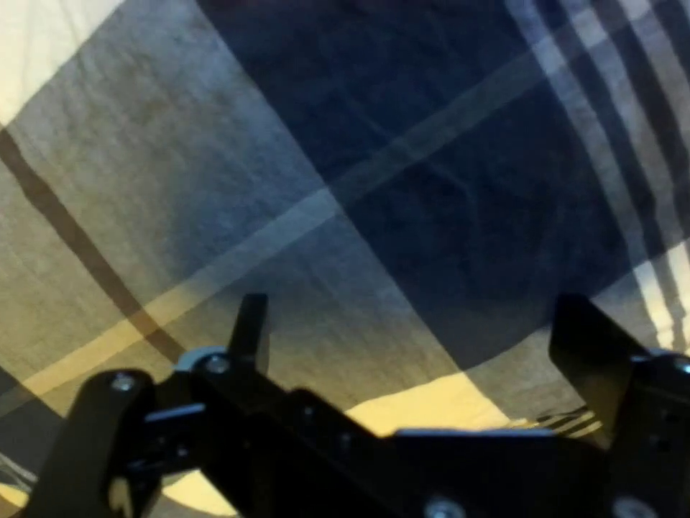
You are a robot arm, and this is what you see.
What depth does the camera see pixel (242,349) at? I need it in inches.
4.9 in
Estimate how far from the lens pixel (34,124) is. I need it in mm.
156 mm
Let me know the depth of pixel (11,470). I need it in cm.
25.3 cm
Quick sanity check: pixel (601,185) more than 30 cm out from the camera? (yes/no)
No
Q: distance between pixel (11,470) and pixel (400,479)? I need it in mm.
260 mm
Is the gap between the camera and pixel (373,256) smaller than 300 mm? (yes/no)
Yes
